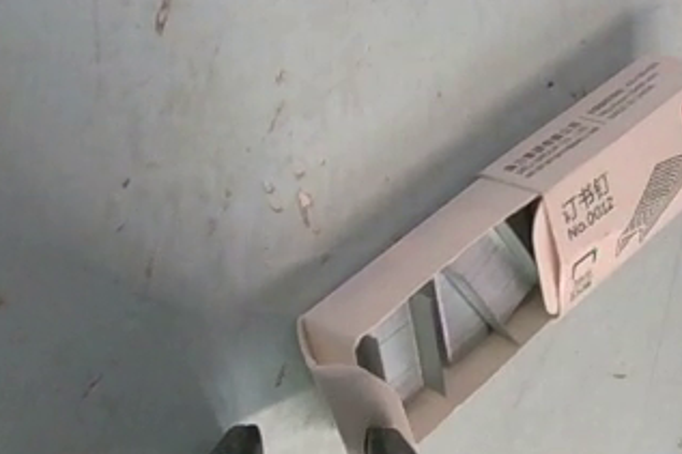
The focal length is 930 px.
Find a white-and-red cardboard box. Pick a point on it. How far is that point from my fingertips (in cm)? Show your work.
Where the fingertips would meet: at (311, 445), depth ≈ 14.9 cm
White-and-red cardboard box: at (603, 175), depth ≈ 16.8 cm
Forward = object depth - fingertip depth = 16.8 - 14.9 = 1.9 cm
Right of the fingertips ≈ 5.3 cm
Down from the fingertips ≈ -4.7 cm
Distance = √(forward² + right² + down²) = √(1.9² + 5.3² + (-4.7)²) = 7.3 cm
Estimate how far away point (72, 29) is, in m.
0.110
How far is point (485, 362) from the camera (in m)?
0.170
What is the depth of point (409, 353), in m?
0.162
